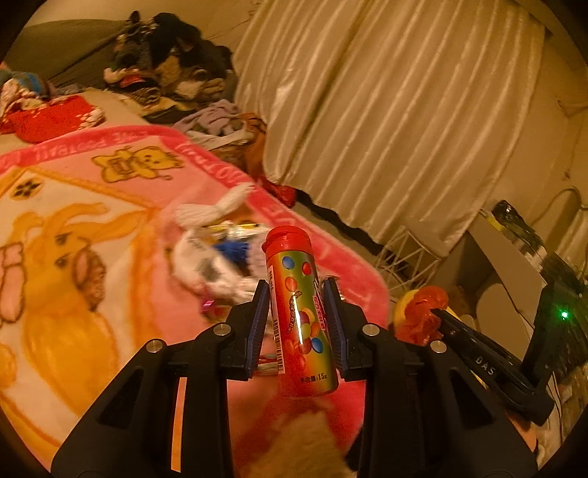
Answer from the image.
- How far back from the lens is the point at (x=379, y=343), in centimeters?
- 6.8 cm.
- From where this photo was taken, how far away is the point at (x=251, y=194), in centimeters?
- Maybe 46.4 cm.
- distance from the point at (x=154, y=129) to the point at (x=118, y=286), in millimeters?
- 580 mm
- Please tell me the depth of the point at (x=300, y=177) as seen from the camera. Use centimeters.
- 159.4 cm or so.
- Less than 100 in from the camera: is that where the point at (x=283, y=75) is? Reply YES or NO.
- YES
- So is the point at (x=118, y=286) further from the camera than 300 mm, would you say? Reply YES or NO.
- NO
